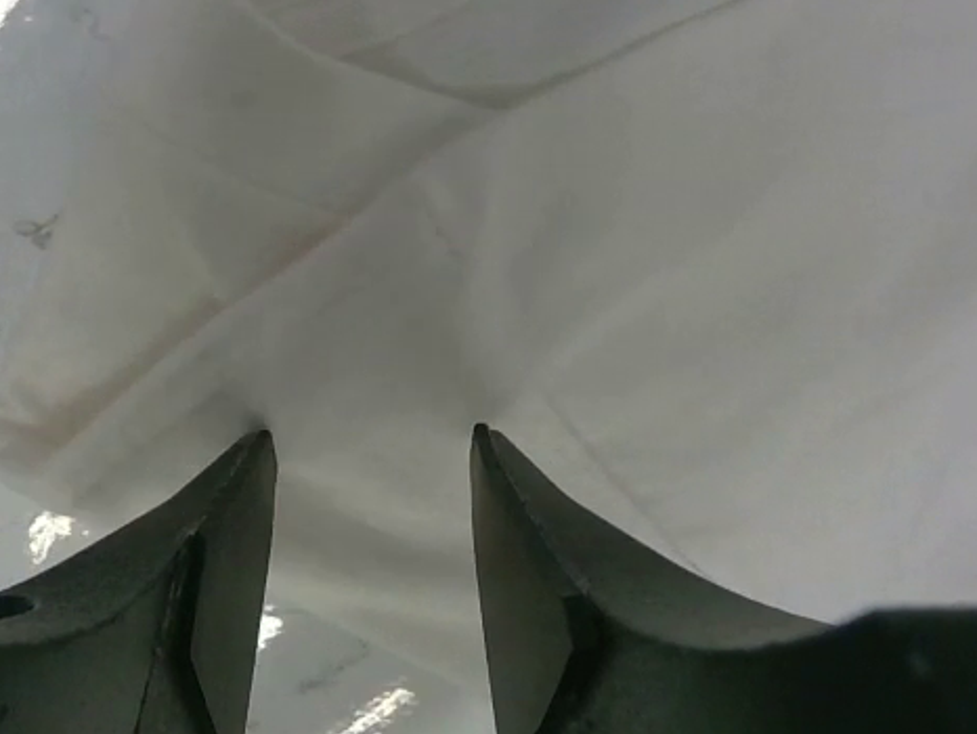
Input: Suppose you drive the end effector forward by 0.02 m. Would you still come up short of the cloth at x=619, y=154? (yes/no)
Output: yes
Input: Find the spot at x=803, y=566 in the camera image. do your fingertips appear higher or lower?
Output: higher
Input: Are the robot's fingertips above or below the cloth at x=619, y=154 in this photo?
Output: below
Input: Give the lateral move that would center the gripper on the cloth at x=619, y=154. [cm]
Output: right 4.2 cm
